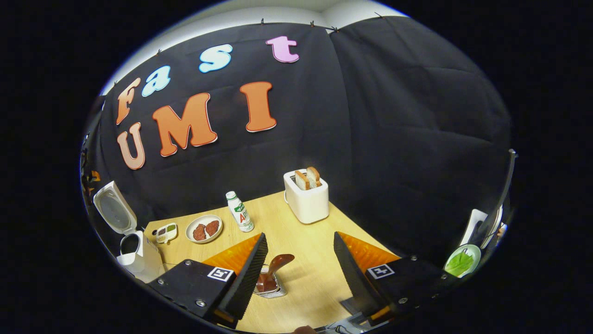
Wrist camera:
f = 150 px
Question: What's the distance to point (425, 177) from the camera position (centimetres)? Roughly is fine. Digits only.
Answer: 53

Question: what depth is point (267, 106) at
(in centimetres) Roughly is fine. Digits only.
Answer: 70

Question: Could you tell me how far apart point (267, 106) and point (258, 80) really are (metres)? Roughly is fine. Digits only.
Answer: 0.18

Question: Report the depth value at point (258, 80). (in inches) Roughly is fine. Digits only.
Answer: 25

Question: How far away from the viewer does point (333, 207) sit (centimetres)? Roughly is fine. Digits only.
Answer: 63

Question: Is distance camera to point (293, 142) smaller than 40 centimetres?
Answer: No

